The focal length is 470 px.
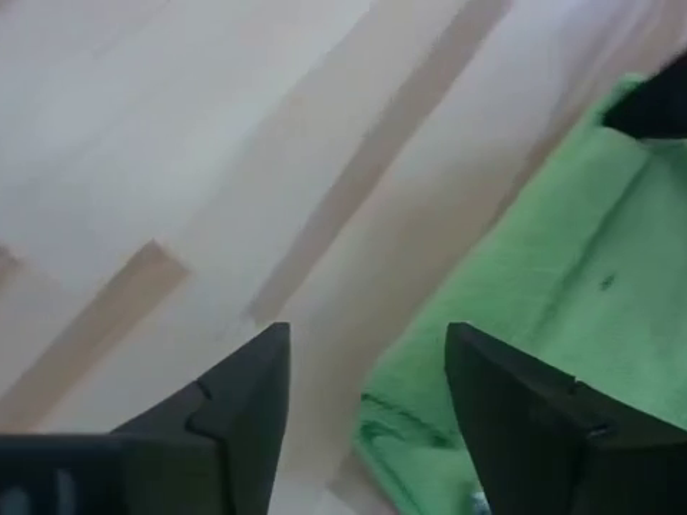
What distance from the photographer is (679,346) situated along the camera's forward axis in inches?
7.84

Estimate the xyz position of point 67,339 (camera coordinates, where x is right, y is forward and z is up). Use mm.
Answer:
(-78, 127, -23)

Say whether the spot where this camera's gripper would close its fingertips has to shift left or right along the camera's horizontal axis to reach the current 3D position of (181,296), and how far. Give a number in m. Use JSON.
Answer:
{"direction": "left", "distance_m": 0.056}

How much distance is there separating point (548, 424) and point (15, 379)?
130 millimetres

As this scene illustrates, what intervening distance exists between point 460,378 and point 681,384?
154mm

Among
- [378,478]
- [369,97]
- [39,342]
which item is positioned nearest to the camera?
[39,342]

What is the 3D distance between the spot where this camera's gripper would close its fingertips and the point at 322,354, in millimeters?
51

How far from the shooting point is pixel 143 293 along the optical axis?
0.137m

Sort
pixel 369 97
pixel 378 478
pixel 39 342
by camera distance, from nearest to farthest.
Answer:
pixel 39 342
pixel 378 478
pixel 369 97

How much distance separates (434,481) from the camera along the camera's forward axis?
15.2cm

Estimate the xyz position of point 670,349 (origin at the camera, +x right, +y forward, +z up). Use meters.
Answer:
(0.136, 0.198, -0.039)

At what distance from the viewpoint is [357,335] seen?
6.39 inches

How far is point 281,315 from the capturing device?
0.153 metres

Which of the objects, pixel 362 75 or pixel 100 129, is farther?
pixel 362 75

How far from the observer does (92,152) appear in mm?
139

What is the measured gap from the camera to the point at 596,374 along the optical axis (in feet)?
0.602

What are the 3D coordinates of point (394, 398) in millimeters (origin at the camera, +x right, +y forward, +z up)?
(15, 141, -43)

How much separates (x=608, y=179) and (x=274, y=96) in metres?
0.141

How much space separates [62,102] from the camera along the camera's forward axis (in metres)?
0.138

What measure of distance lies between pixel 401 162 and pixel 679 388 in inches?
5.82

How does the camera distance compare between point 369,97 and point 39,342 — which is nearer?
point 39,342

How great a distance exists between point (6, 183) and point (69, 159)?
0.71 inches

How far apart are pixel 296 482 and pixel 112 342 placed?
71mm

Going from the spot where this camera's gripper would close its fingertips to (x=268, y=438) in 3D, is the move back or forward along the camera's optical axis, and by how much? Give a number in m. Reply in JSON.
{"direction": "back", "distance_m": 0.030}

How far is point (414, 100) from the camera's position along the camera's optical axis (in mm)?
192

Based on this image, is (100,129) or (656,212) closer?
(100,129)

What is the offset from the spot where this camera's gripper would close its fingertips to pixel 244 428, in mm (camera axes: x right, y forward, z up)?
(-20, -45, -5)
